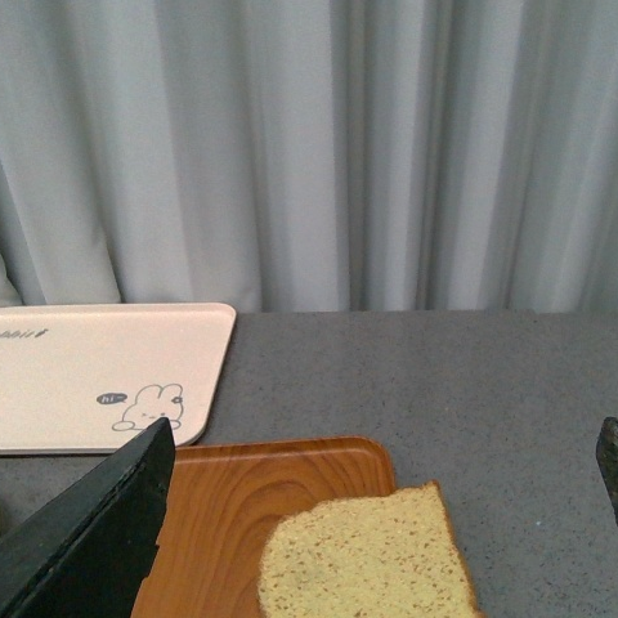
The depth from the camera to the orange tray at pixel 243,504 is 0.427 m.
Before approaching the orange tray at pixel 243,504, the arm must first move 0.084 m to the left and 0.281 m down.
